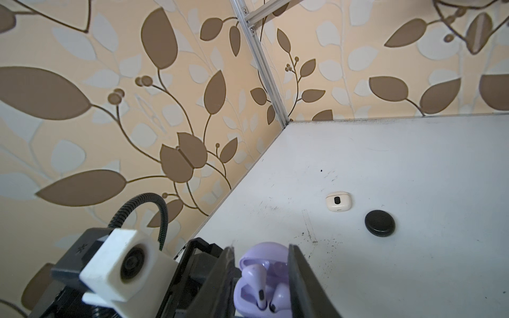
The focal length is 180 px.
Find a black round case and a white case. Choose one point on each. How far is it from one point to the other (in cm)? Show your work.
Black round case: pixel (379, 223), depth ~ 33.9 cm
White case: pixel (338, 202), depth ~ 40.4 cm
Offset across the image ~ 5.4 cm
Depth offset = 40.4 - 33.9 = 6.5 cm
Straight-line distance = sqrt(offset across the image**2 + depth offset**2) = sqrt(5.4**2 + 6.5**2) = 8.5 cm
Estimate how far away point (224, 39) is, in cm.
65.0
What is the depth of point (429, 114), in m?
0.52
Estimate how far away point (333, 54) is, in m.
0.58
